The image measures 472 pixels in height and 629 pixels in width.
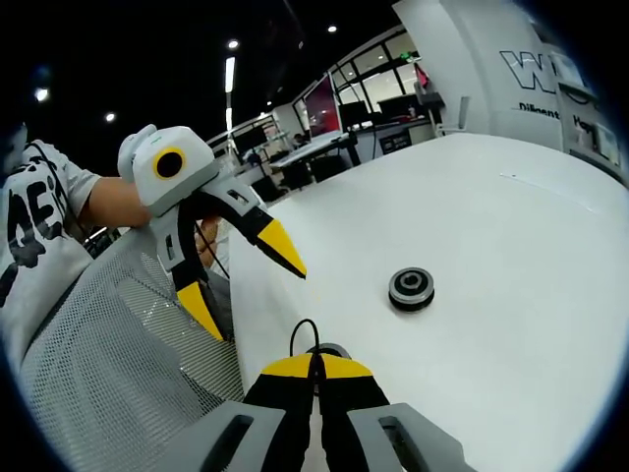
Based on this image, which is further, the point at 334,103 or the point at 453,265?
the point at 334,103

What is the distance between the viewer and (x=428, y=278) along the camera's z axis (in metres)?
0.17

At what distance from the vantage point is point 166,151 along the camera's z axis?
0.12 meters

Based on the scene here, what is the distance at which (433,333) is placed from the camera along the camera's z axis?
0.14m

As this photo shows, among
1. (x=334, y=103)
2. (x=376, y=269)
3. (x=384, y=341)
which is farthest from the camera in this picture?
(x=334, y=103)

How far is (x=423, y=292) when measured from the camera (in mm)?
158

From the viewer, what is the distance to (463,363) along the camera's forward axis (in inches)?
4.25

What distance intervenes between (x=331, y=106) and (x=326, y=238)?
0.54 metres

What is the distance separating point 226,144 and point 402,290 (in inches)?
210.53

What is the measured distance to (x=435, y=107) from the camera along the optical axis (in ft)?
5.11

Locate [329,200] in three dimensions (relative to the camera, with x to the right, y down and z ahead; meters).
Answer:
(0.032, -0.122, 0.471)

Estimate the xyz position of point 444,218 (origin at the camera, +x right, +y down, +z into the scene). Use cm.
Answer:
(18.5, -4.9, 25.5)

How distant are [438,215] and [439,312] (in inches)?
6.76

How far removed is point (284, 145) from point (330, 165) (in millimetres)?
2077

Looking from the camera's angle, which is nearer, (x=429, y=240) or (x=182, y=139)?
(x=182, y=139)

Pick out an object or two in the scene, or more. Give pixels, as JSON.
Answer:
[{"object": "wall", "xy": [524, 69]}]

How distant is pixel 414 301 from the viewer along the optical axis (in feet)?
0.52

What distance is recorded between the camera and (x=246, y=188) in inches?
6.80
